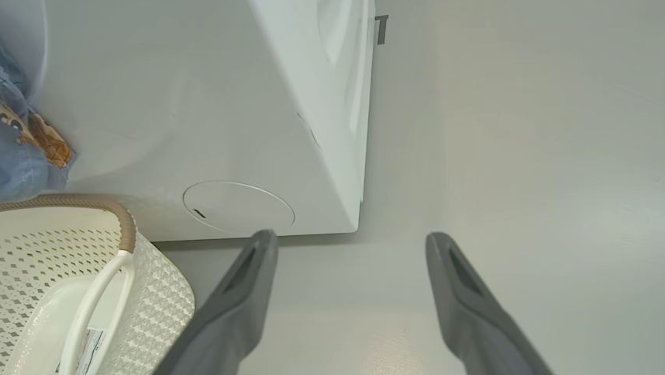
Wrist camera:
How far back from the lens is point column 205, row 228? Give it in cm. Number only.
43.1
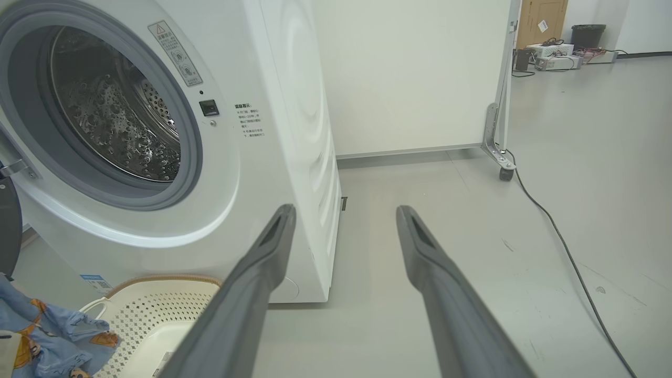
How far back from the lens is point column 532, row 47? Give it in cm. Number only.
252.2
